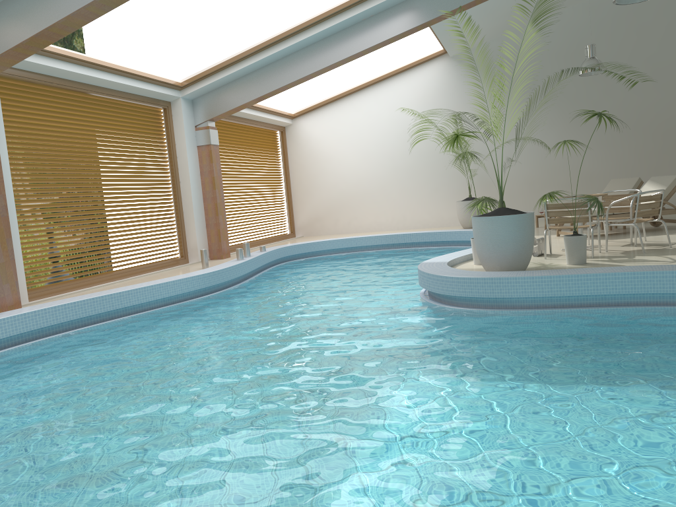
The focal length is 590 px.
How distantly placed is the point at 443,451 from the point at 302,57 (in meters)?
8.79

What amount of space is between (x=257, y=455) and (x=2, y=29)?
5509 millimetres

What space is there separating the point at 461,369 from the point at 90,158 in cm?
732

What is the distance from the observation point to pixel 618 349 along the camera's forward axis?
13.6 feet

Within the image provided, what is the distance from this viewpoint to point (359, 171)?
1535cm

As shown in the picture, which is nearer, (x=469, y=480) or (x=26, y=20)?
(x=469, y=480)

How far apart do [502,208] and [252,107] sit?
8443 millimetres

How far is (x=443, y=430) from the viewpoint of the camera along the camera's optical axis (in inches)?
119

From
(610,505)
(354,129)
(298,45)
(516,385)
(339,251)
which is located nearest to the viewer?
(610,505)

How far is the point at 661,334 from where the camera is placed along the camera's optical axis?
442 centimetres

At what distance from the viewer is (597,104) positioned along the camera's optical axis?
1343cm

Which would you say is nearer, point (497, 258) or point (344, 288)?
point (497, 258)

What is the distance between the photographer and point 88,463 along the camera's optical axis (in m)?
3.01

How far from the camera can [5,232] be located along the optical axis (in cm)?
665

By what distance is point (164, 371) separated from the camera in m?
4.63

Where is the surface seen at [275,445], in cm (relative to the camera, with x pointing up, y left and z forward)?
(-99, 32, 303)

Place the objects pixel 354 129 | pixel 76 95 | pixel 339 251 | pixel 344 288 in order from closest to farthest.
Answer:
pixel 344 288 < pixel 76 95 < pixel 339 251 < pixel 354 129

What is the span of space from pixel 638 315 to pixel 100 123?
8.13 m

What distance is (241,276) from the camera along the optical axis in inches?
384

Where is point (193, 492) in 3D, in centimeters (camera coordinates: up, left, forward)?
(-106, 64, 260)

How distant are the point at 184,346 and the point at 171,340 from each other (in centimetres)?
39

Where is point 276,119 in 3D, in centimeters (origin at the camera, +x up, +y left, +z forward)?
(339, 156, 1476)
